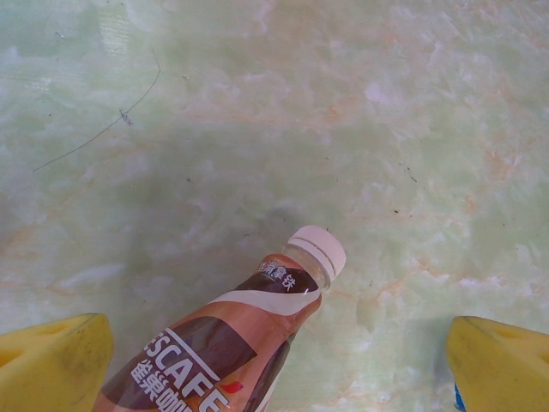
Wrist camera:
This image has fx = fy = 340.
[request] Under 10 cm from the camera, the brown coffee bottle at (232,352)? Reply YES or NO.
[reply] NO
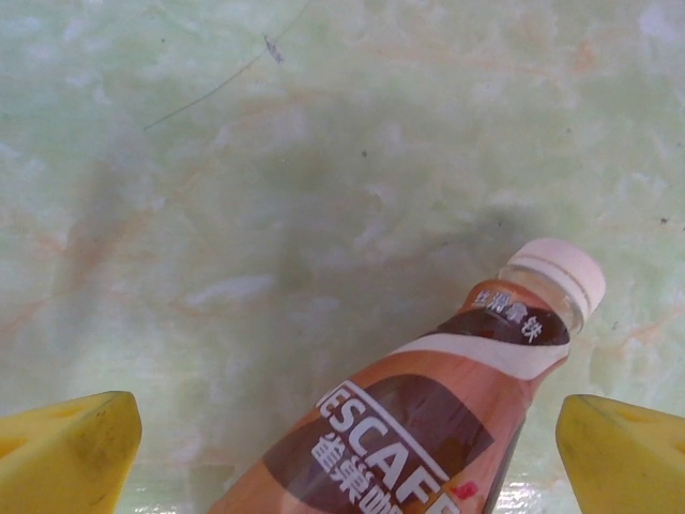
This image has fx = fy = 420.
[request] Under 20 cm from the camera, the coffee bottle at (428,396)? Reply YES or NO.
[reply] YES
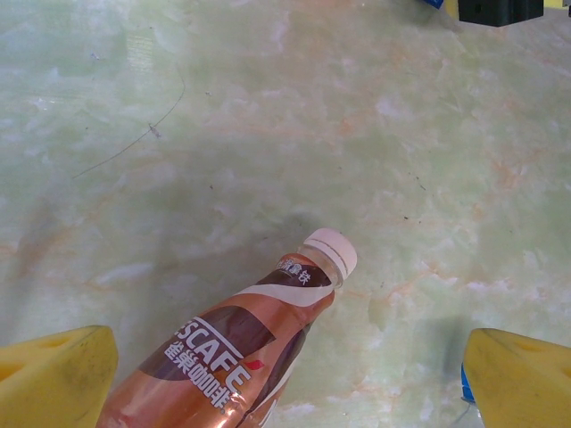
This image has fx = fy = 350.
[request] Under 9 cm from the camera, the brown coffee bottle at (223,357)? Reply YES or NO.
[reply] NO
